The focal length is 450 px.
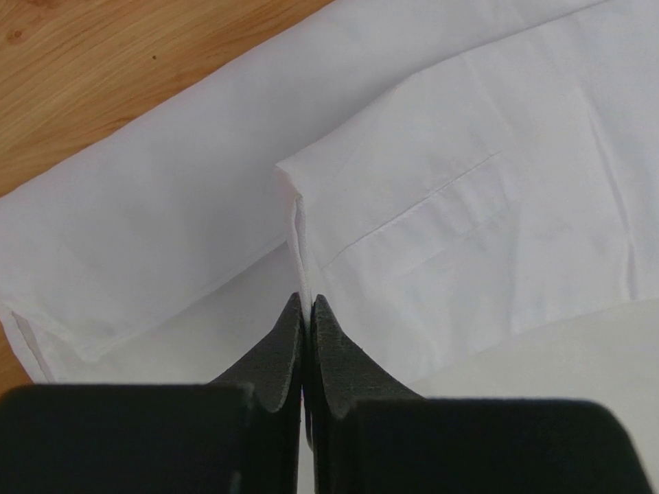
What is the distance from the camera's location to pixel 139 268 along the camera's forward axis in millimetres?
218

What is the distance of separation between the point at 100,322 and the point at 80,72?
0.400 feet

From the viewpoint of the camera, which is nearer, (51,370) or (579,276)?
(51,370)

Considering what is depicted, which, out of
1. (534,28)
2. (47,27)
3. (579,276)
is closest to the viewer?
(47,27)

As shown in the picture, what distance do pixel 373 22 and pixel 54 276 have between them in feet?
0.661

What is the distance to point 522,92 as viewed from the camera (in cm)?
23.0

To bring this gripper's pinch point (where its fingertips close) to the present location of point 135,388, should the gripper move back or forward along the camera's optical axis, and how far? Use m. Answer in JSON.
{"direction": "back", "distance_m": 0.117}

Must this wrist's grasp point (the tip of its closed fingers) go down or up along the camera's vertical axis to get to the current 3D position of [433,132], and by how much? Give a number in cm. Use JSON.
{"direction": "up", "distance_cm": 7.8}

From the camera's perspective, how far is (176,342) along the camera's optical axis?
0.225 meters

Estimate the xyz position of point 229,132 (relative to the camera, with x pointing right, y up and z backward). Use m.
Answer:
(-0.050, 0.057, -0.220)

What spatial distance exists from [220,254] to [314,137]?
0.250 feet

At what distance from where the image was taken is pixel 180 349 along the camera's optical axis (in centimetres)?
22.6

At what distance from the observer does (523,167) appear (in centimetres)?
23.4

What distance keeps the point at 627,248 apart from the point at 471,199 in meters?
0.098

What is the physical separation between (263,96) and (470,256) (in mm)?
135

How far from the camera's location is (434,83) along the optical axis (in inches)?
8.86

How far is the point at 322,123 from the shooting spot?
0.226 m

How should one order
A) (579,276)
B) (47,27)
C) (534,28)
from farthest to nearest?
(579,276)
(534,28)
(47,27)

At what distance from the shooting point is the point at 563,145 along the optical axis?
236mm

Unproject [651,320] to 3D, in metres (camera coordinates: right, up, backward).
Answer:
(0.185, -0.042, -0.262)

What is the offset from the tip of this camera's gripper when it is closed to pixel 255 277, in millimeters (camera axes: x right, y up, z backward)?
(-31, 5, -79)

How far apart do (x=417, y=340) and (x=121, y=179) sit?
0.563 feet

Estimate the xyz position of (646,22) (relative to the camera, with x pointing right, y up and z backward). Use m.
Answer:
(0.163, 0.115, -0.235)

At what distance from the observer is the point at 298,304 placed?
13.3cm

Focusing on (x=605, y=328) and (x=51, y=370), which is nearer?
(x=51, y=370)

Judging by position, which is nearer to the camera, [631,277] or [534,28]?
[534,28]

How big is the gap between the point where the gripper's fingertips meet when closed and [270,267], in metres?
0.084
